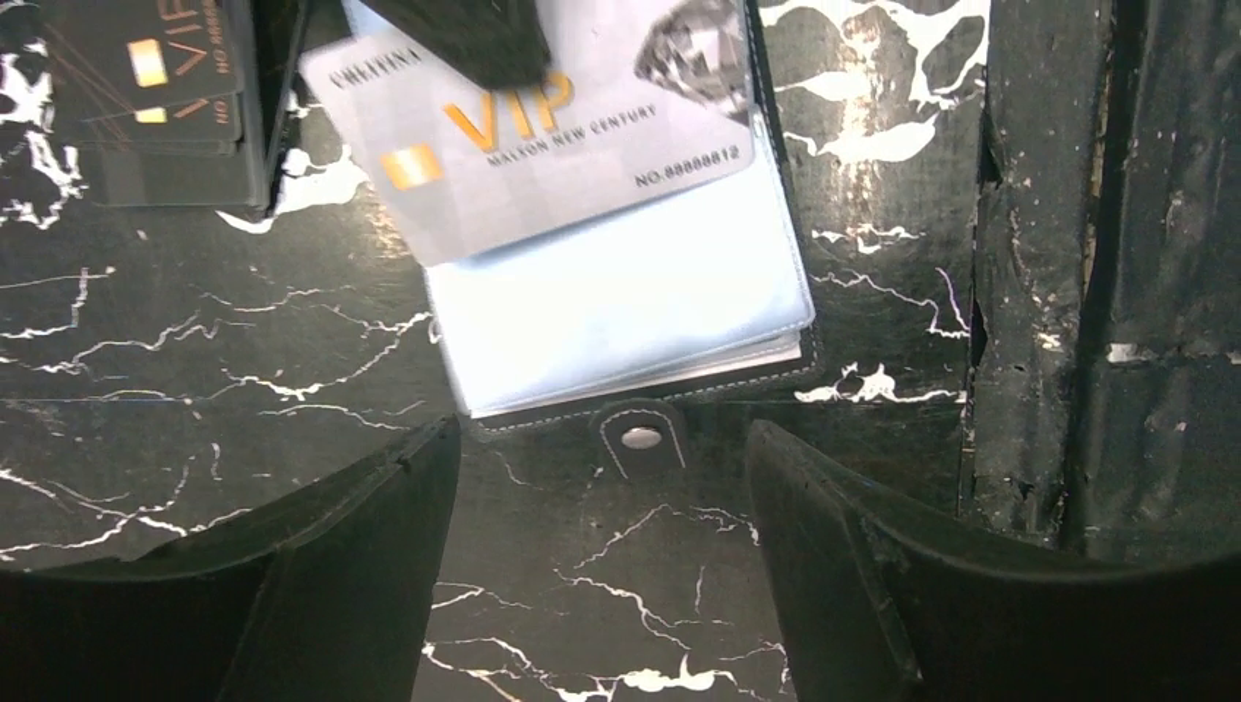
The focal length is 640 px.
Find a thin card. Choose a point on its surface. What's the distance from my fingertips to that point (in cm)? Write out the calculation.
Where the fingertips would meet: at (598, 432), depth: about 14.9 cm
Thin card: at (498, 167), depth: about 14.1 cm
Forward = object depth - fingertip depth = 14.1 - 14.9 = -0.8 cm
Right of the fingertips: about -2.2 cm
Down from the fingertips: about -6.0 cm
Straight-line distance = sqrt(forward^2 + right^2 + down^2) = sqrt((-0.8)^2 + (-2.2)^2 + (-6.0)^2) = 6.4 cm
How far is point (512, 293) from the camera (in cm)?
17.2
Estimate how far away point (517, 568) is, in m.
0.202
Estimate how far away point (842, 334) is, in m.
0.171
